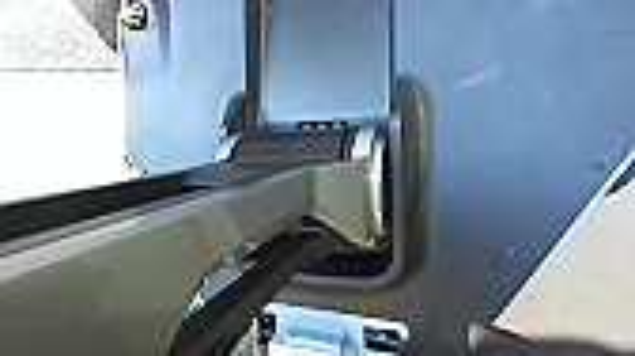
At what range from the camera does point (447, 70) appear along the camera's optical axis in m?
0.36

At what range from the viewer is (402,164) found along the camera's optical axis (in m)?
0.34

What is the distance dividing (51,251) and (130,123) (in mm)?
510

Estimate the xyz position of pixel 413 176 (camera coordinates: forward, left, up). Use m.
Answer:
(0.360, -0.103, 0.002)

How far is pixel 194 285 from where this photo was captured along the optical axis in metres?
0.12

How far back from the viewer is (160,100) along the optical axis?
0.51m

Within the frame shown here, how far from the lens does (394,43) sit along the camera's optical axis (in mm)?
377

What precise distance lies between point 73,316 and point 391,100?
1.183 ft

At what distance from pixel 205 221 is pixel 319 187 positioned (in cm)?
11.7

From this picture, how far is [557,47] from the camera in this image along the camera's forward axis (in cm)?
32.4

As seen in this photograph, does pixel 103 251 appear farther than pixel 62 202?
No

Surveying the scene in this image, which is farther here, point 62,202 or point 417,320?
point 417,320

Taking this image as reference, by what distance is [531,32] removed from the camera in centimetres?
33.1

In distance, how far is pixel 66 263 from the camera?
85mm

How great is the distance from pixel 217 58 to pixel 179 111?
0.315 feet

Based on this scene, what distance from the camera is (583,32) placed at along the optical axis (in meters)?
0.32

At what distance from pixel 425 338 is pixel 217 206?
32.6cm

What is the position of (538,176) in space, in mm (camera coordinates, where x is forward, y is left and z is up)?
(330, -216, 2)

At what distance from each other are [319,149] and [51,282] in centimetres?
25.4

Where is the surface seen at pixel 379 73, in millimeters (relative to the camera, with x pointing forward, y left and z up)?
(408, -76, 125)

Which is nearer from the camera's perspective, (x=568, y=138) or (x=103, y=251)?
(x=103, y=251)

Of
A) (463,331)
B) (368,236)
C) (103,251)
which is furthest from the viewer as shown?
(463,331)

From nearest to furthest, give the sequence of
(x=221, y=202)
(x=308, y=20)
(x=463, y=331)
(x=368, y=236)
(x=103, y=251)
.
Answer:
(x=103, y=251) → (x=221, y=202) → (x=368, y=236) → (x=463, y=331) → (x=308, y=20)
